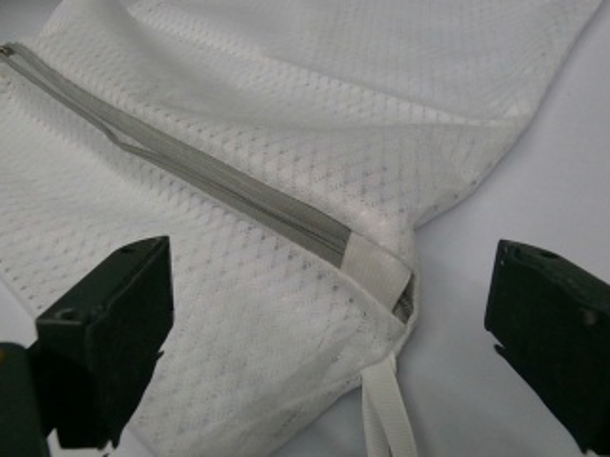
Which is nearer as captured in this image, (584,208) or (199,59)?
(584,208)

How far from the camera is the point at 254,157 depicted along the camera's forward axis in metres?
0.155

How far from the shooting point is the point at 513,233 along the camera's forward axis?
155 mm

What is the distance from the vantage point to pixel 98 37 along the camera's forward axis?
0.218 m

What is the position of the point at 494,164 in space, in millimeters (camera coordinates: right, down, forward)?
(80, -27, 177)

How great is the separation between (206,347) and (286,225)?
0.052m

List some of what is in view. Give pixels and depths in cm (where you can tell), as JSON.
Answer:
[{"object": "mesh laundry bag", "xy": [199, 248]}, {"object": "loop strap", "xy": [389, 408], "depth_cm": 11.5}]

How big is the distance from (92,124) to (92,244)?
0.071 meters

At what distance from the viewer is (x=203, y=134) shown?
0.539 ft

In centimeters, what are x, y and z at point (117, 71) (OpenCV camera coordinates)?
(-9.1, -7.6, 19.6)

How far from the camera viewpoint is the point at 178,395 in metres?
0.125

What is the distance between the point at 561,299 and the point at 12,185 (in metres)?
0.221

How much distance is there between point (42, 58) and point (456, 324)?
0.775 ft

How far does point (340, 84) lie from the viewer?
21.8cm

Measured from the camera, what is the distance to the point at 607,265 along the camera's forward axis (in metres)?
0.143

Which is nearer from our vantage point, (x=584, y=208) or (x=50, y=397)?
(x=50, y=397)

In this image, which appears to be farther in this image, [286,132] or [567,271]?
[286,132]

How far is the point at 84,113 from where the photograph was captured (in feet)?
0.660
